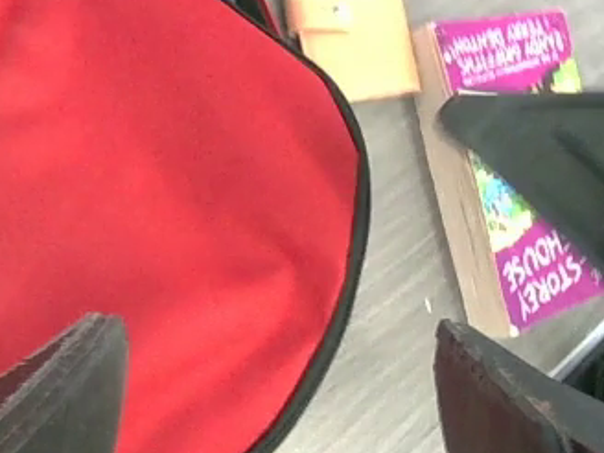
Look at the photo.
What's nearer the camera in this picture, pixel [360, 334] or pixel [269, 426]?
From the camera's viewpoint, the closer of pixel [360, 334] and pixel [269, 426] is pixel [269, 426].
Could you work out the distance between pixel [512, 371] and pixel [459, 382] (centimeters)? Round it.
The real-world distance between pixel [512, 371] and pixel [459, 382] is approximately 2cm.
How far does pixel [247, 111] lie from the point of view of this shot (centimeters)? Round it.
The distance between the camera and pixel [247, 111] comes out to 31cm.
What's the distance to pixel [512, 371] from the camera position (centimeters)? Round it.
Pixel [512, 371] sits 11cm from the camera.
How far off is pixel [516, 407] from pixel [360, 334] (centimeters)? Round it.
In the real scene, pixel [360, 334] and pixel [516, 407] are separated by 34cm, point to point.
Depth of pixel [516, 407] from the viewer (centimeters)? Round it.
From where the picture was taken, pixel [516, 407] is about 10cm away.
